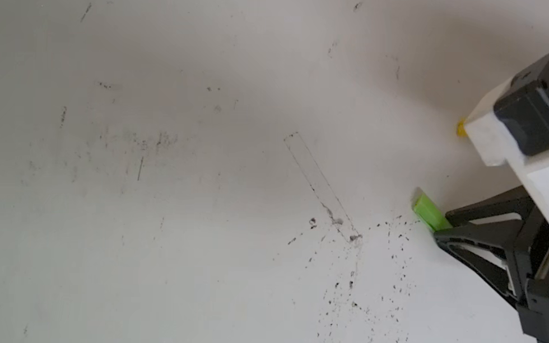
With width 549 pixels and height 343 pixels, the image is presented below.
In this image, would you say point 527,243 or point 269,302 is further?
point 269,302

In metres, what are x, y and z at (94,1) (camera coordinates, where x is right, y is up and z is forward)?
(-0.108, 0.097, 0.284)

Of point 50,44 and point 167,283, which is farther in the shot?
point 50,44

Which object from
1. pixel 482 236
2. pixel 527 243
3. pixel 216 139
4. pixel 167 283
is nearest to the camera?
pixel 527 243

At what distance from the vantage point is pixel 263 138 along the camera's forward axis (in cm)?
27.5

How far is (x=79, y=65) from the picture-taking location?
0.902ft

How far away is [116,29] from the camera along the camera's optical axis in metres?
0.282

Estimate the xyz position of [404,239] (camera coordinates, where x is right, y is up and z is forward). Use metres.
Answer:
(0.099, -0.048, 0.268)

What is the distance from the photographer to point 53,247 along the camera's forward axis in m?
0.251

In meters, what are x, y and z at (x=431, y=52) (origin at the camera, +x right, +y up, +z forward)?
(0.130, 0.091, 0.301)

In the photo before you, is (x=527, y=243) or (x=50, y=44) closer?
(x=527, y=243)

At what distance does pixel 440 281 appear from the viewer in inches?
10.34

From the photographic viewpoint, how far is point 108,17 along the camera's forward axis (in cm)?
28.3

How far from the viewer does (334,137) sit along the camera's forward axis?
11.00 inches

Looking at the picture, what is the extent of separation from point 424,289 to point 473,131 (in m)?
0.136

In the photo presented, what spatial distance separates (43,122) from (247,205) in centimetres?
12.6

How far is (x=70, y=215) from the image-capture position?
0.255 meters

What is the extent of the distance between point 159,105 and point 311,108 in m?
0.101

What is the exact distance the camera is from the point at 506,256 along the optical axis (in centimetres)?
18.5

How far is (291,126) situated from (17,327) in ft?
0.651

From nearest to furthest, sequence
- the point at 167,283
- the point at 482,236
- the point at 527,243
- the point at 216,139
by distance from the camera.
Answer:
the point at 527,243 < the point at 482,236 < the point at 167,283 < the point at 216,139

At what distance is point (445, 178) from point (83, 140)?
0.251 meters

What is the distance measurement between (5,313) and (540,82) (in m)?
0.300
